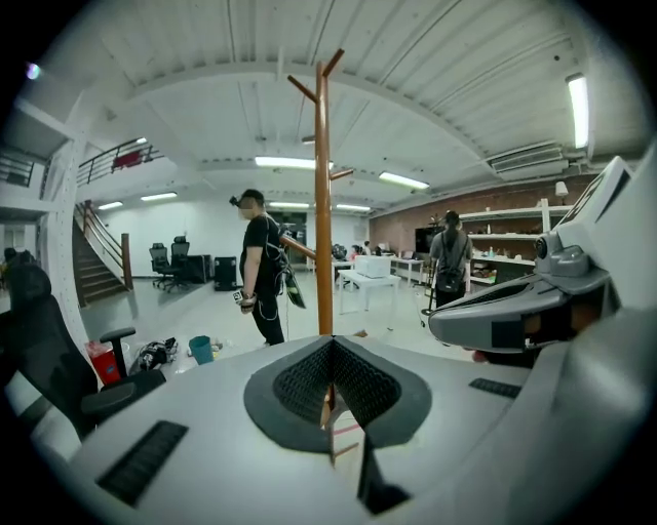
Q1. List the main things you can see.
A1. Coat stand, people, office chairs, staircase, white table, shelves, bins, ceiling lights, grey gripper

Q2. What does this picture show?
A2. A wide fisheye view of a bright, open workspace with a brown wooden coat stand in the middle, people standing around, and grey robot equipment in the foreground.

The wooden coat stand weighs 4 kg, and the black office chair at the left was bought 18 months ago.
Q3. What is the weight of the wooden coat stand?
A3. The wooden coat stand weighs 4 kg.

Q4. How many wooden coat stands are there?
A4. There is one wooden coat stand.

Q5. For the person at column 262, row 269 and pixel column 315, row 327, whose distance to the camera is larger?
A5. I think pixel column 315, row 327.

